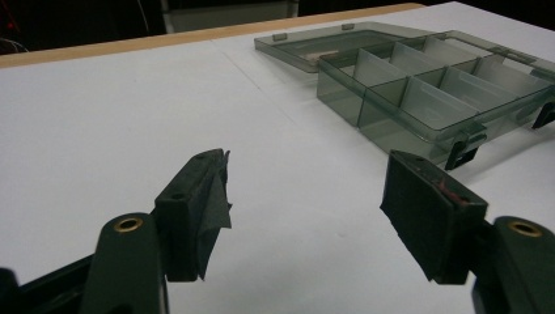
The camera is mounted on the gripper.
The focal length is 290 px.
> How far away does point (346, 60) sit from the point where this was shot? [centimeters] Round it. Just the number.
44
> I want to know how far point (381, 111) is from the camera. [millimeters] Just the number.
330
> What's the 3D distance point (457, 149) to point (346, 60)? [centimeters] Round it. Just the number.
22
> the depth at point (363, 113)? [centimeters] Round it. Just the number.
36
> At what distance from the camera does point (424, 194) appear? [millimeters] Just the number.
80
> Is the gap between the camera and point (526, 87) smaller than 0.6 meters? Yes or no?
Yes
